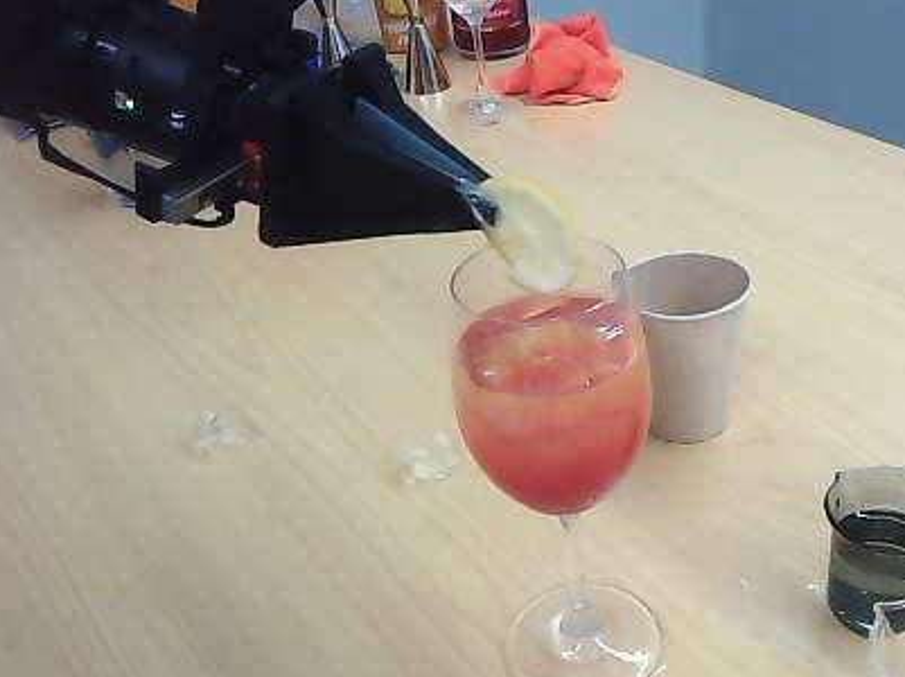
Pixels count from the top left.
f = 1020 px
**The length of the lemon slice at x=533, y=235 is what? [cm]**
4.6

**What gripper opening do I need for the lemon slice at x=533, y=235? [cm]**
3.1

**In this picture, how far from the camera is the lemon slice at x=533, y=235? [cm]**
38.7

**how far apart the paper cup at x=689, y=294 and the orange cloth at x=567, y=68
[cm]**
53.3

